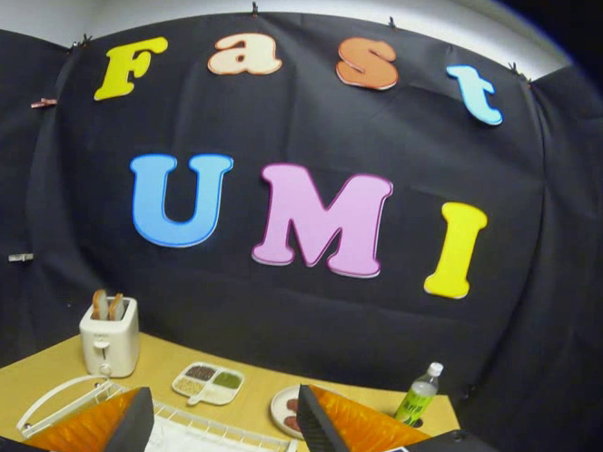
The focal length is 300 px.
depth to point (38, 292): 72.8 cm
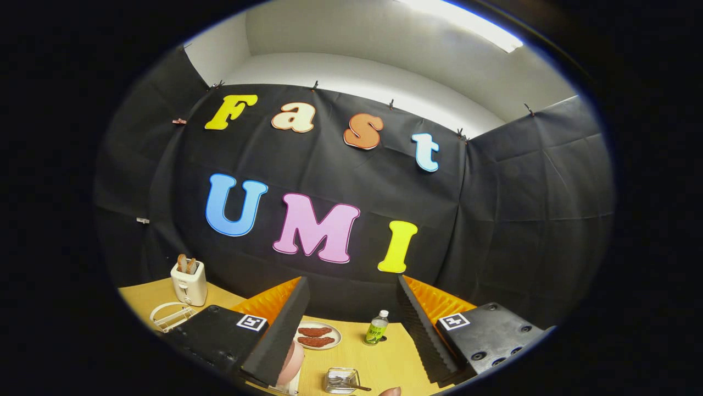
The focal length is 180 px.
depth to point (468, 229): 86.0 cm
